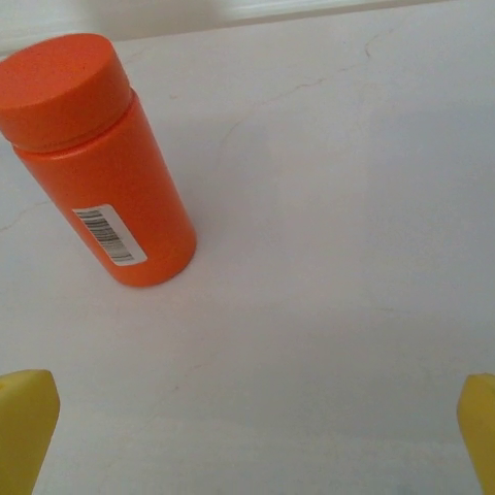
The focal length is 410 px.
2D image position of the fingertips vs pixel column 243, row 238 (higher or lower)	lower
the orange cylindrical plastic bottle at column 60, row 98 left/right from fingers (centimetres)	left 6.4
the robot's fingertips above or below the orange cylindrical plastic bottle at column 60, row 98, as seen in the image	below
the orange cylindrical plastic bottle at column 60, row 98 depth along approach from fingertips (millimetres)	69
